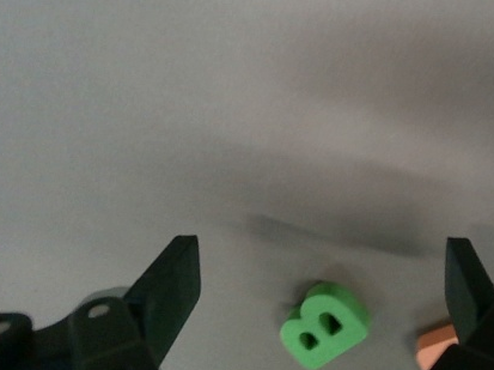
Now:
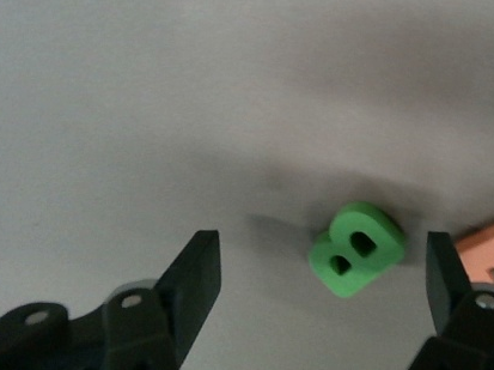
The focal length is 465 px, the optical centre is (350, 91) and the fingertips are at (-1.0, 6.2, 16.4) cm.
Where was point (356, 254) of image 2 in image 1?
[323, 332]
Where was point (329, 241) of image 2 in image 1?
[300, 318]
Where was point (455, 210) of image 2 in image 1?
[416, 304]
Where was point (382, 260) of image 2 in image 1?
[346, 339]
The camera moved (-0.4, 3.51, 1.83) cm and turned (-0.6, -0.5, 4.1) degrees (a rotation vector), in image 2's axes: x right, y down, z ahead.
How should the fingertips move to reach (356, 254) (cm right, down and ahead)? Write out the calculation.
Same point in image 1: (323, 332)
Lens distortion: small
With the camera's turn undone = (323, 332) rotated by (0.6, 0.5, -4.1) degrees = (344, 327)
Shift in y = 327 - 254 = 73 px
Pixels from centre = 327 - 91 = 236 px
Depth = (focal length * move down - pixels from centre * move ahead) / shift = (465 * 3.51 - 236 * 1.83) / 73 = (1632.15 - 431.88) / 73 = 1200.27 / 73 = 16.4 cm
Right of the camera = (x - centre x) * depth / focal length = (356 - 350) * 16.4 / 465 = 0.2 cm
Down from the camera = (y - centre y) * depth / focal length = (254 - 91) * 16.4 / 465 = 5.7 cm
Offset = (right, down, depth) - fingertips = (0.2, 5.7, 16.4) - (-1.0, 6.2, 16.4) = (1.2, -0.5, 0.0) cm
Between the fingers? yes
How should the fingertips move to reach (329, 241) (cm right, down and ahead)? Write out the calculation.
Same point in image 1: (300, 318)
Lens distortion: small
With the camera's turn undone = (300, 318) rotated by (0.6, 0.5, -4.1) degrees = (320, 315)
Shift in y = 315 - 241 = 74 px
Pixels from centre = 315 - 91 = 224 px
Depth = (focal length * move down - pixels from centre * move ahead) / shift = (465 * 3.51 - 224 * 1.83) / 74 = (1632.15 - 409.92) / 74 = 1222.23 / 74 = 16.5 cm
Right of the camera = (x - centre x) * depth / focal length = (329 - 350) * 16.5 / 465 = -0.7 cm
Down from the camera = (y - centre y) * depth / focal length = (241 - 91) * 16.5 / 465 = 5.3 cm
Offset = (right, down, depth) - fingertips = (-0.7, 5.3, 16.5) - (-1.0, 6.2, 16.4) = (0.3, -0.9, 0.1) cm
Between the fingers? yes
